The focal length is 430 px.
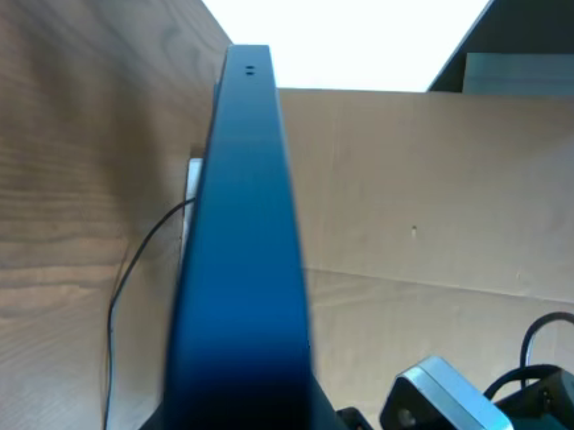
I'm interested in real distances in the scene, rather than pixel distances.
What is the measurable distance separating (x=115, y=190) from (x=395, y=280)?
0.681 meters

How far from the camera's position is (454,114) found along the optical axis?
906 mm

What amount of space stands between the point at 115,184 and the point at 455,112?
74.4cm

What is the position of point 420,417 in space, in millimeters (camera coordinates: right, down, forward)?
(55, 84, 183)

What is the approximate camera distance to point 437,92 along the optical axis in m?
0.914

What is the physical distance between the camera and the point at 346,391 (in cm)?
94.1

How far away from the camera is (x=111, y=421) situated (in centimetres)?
43.4

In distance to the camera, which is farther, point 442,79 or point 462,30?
point 442,79

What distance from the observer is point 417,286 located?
92.1 centimetres

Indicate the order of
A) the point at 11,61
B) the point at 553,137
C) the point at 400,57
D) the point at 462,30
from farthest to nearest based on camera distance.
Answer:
1. the point at 553,137
2. the point at 400,57
3. the point at 462,30
4. the point at 11,61

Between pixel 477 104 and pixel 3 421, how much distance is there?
923 mm

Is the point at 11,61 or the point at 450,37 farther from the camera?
the point at 450,37

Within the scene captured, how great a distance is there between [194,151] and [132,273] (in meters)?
0.215

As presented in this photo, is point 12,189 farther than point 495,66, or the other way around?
point 495,66

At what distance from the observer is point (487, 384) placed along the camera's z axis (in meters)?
0.889

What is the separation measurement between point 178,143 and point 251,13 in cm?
22.3

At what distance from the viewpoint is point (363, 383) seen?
0.937 metres

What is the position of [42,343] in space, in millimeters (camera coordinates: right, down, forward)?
(-187, 98, 313)

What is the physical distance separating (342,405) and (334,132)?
59.2 centimetres

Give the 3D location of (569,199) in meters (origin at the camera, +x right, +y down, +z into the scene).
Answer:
(0.539, -0.030, 0.862)

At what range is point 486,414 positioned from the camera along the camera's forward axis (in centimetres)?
17.5

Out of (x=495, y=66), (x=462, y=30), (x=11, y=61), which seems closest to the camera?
(x=11, y=61)

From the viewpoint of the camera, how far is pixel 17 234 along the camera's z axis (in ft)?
0.904
